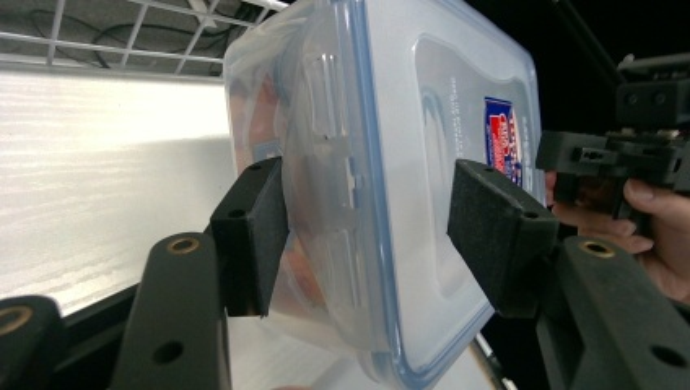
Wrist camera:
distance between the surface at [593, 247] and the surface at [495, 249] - 0.02 m
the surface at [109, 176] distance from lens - 0.30 m
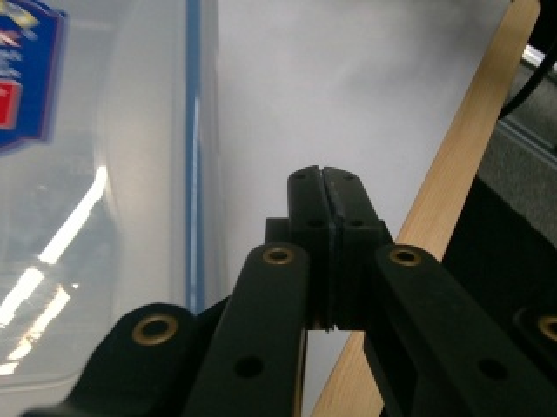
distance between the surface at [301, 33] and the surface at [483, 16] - 0.16 m
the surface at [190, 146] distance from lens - 0.18 m
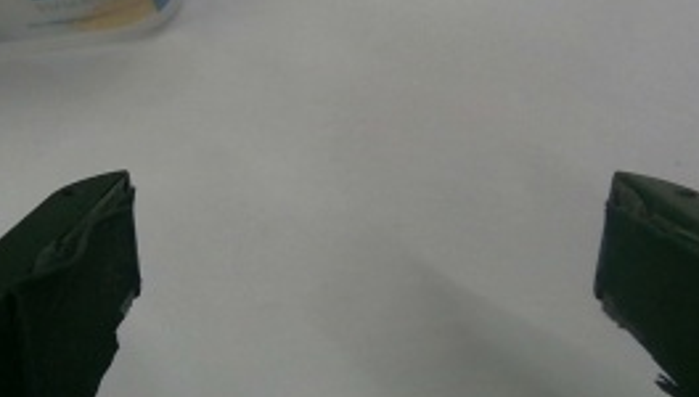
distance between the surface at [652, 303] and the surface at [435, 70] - 0.10 m
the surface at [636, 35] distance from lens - 0.17 m
